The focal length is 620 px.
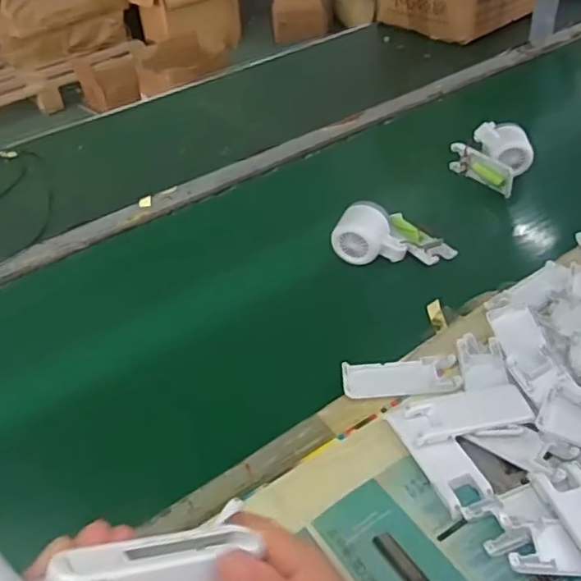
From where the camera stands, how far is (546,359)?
535mm

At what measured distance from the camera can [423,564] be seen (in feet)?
1.464

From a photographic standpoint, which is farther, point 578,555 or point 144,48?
point 144,48

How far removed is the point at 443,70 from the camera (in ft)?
3.590

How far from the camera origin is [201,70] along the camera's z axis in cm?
255.8

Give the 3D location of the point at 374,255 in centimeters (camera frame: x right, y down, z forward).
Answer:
(9.6, -4.0, 70.8)

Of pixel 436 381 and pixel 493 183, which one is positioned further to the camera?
pixel 493 183

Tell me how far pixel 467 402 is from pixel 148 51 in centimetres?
239.6

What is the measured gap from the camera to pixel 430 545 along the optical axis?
45.6 cm

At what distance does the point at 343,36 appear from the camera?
1.233 meters

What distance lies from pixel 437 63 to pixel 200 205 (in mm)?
548

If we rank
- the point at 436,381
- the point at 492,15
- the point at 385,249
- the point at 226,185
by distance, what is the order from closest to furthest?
1. the point at 436,381
2. the point at 385,249
3. the point at 226,185
4. the point at 492,15

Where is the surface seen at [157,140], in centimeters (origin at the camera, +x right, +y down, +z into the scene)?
(-20.8, -23.3, 96.6)

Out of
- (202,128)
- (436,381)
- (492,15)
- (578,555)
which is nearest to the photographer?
(578,555)

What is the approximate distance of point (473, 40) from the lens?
115.2 cm

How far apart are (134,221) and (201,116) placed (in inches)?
10.35

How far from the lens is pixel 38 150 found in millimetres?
985

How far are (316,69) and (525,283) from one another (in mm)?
750

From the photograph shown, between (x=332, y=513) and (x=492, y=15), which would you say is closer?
(x=332, y=513)

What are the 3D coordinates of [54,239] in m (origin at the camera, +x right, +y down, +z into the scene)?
(-0.303, -0.066, 0.797)

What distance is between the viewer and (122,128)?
100.5 cm

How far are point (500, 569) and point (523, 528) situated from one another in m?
0.033

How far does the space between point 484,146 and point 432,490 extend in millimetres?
506
